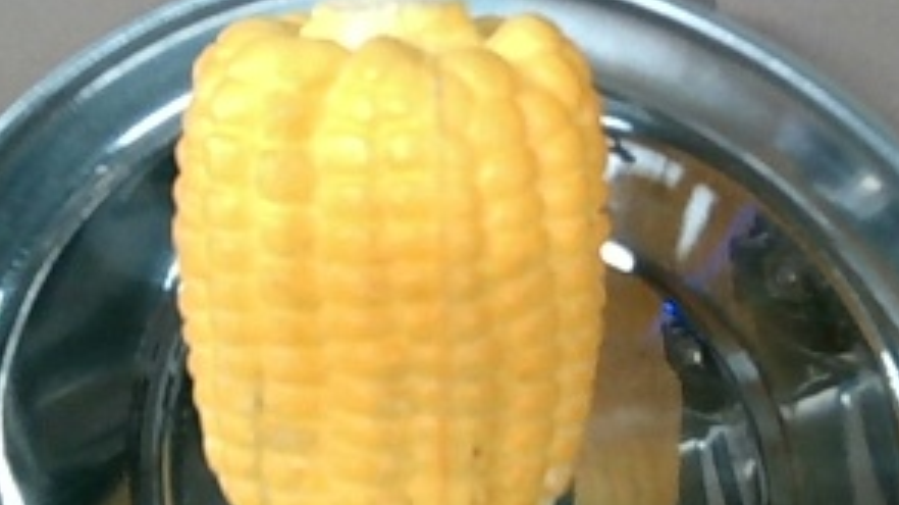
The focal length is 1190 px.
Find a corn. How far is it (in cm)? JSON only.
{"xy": [389, 188], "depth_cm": 11.2}
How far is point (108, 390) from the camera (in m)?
0.25
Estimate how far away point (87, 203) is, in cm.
22.3
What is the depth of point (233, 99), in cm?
11.6
